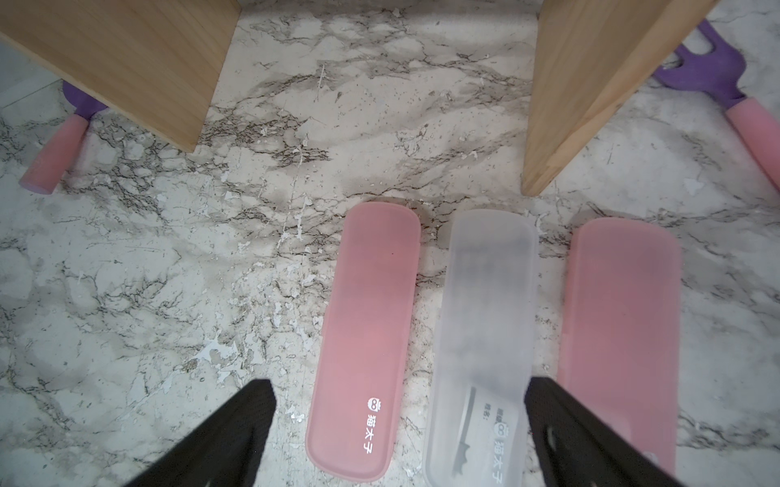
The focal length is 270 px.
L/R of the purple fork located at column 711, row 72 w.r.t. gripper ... right
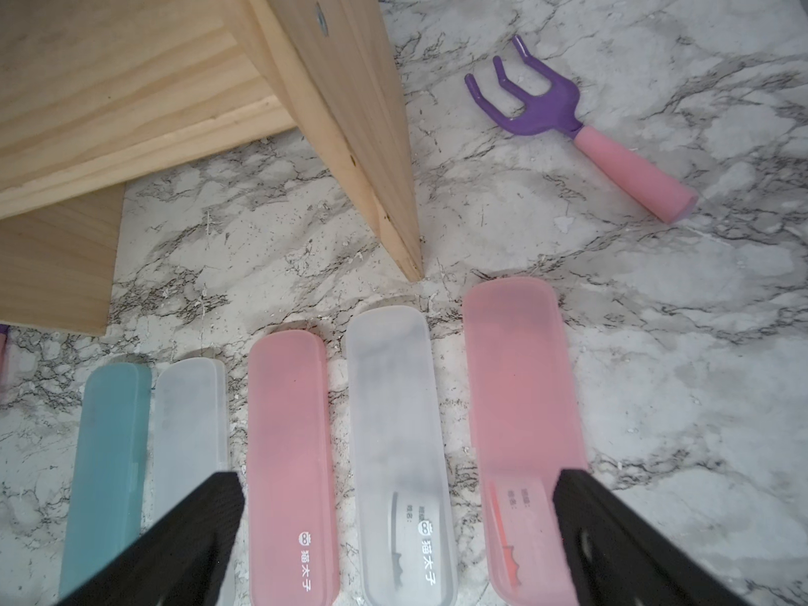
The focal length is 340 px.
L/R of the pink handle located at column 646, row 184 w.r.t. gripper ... right
